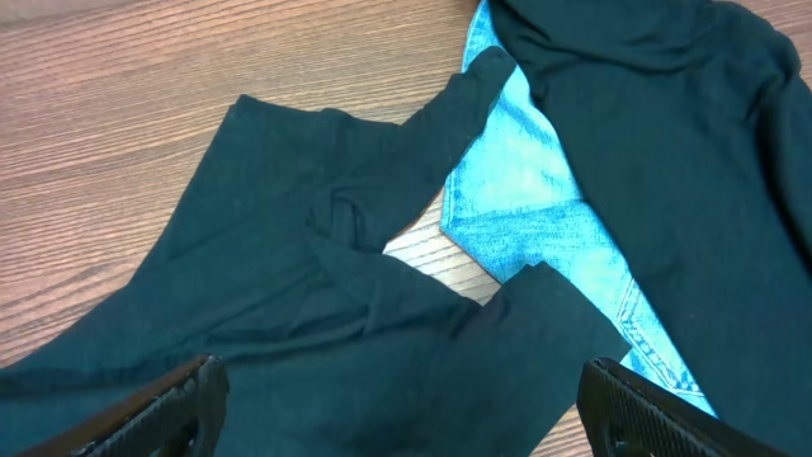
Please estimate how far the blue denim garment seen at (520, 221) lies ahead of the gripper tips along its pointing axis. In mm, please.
That'd be 236 millimetres.

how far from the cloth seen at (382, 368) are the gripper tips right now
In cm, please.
The gap is 23.0 centimetres.

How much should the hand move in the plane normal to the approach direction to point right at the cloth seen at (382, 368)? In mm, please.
The alignment correction needed for the cloth seen at (382, 368) in the tool frame is 16 millimetres to the left and 157 millimetres down.

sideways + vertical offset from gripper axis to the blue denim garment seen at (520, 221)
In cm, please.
Shift 9.5 centimetres to the right and 6.4 centimetres down.

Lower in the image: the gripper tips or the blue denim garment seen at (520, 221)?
In the image, the gripper tips appear lower than the blue denim garment seen at (520, 221).

